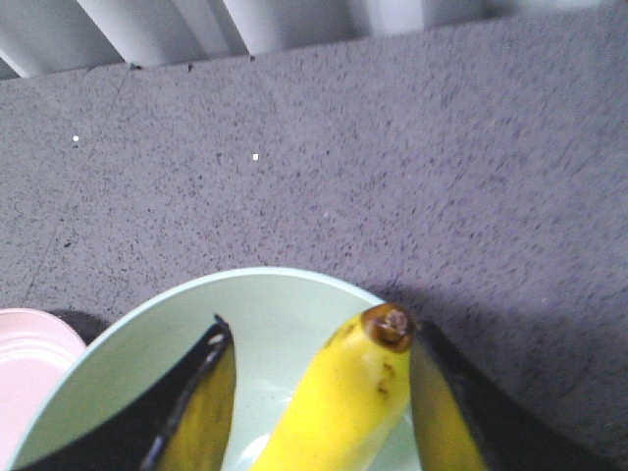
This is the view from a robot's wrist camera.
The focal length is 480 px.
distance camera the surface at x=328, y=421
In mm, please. 163 mm
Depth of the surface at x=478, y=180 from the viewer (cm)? 30.5 cm
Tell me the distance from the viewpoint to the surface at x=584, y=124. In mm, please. 304 mm
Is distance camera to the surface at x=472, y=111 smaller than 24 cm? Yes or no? no
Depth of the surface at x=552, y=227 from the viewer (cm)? 27.6 cm
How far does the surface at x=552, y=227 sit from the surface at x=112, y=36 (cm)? 43.2 cm
